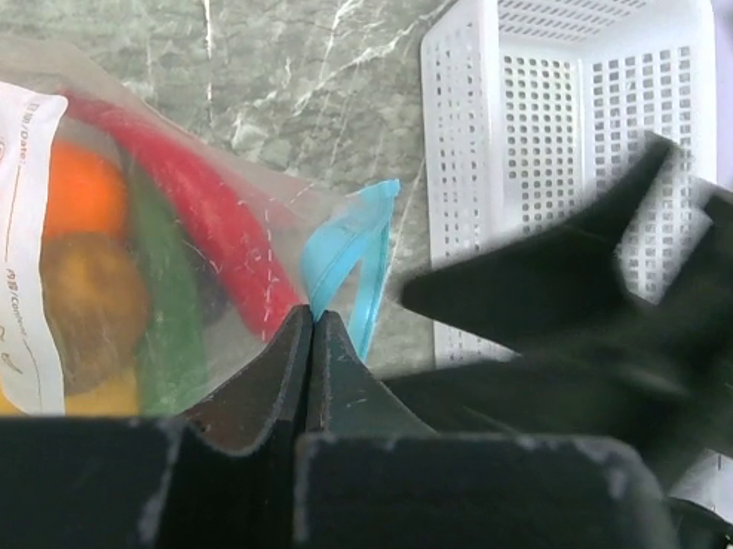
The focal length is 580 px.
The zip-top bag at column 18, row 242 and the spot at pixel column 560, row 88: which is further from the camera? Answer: the spot at pixel column 560, row 88
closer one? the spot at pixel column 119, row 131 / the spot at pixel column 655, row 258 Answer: the spot at pixel column 119, row 131
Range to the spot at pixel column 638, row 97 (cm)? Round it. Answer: 50 cm
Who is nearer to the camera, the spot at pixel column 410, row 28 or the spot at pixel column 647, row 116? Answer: the spot at pixel column 410, row 28
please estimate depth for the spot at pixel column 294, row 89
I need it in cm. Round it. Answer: 37 cm
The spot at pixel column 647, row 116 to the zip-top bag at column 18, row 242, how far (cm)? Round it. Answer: 49 cm
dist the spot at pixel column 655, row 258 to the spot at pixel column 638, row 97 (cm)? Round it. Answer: 14 cm
